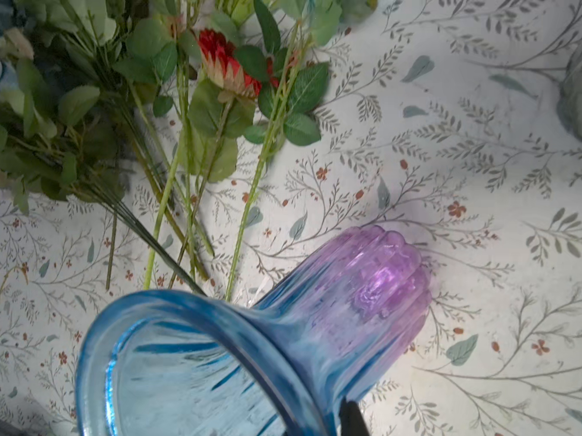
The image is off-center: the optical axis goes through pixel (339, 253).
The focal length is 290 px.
Using a camera-centered coordinate system with x right, y down, z forward, where is the red flower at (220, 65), in mm? (-104, -170, 284)
What is the position of the green leaf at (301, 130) expressed in the camera frame? Axes: x right, y down, z forward. Answer in mm. (-29, -123, 315)
